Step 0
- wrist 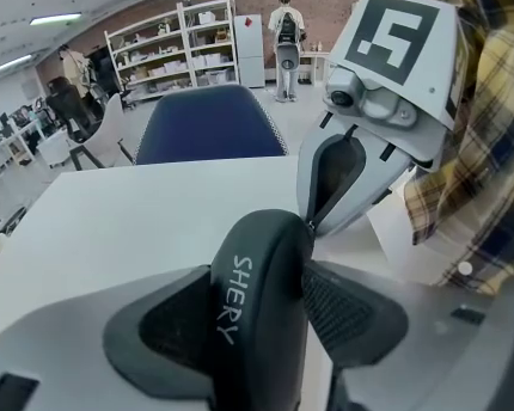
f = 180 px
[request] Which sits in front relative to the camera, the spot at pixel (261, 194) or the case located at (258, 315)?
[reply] The case located at (258, 315).
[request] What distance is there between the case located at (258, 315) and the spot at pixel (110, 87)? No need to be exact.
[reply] 567 cm.
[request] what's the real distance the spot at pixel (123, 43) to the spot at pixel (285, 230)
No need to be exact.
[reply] 539 cm.
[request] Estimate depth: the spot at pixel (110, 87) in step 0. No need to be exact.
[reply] 319 cm.
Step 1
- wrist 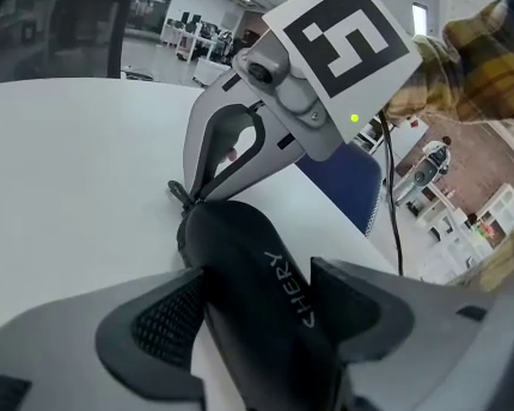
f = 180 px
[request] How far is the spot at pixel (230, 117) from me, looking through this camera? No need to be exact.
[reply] 14 cm.
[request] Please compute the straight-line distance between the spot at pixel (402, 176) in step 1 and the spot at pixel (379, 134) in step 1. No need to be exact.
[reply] 109 cm.
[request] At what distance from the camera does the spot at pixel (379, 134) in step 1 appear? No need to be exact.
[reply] 326 cm.
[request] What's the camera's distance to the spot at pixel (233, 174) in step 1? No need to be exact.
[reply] 14 cm.
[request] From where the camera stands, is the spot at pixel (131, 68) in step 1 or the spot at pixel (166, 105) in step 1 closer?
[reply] The spot at pixel (166, 105) in step 1.
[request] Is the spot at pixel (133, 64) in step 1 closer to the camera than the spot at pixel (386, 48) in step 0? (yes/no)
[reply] No.
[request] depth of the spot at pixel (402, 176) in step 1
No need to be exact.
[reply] 338 cm.
